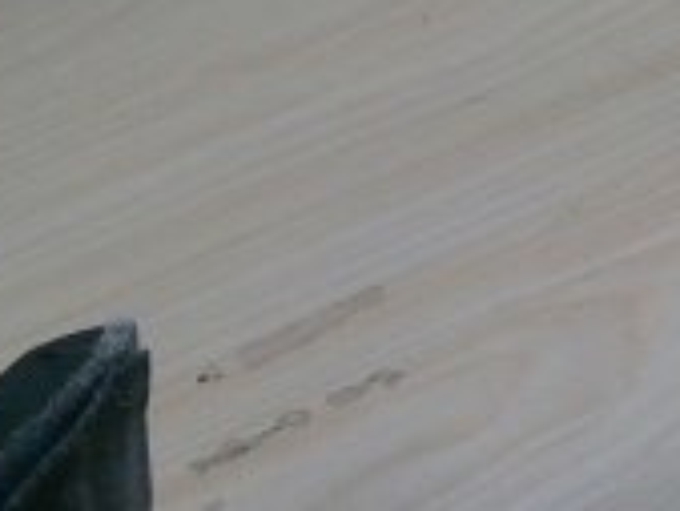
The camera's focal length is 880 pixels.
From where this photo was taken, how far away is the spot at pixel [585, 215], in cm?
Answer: 22.8 centimeters
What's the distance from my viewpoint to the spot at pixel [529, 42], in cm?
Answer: 28.4 centimeters
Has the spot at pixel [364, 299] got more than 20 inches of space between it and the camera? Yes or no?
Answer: no
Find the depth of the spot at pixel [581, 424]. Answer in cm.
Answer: 18.7 centimeters
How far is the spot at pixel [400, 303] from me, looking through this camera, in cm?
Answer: 22.3 centimeters
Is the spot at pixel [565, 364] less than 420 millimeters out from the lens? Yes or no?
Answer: yes
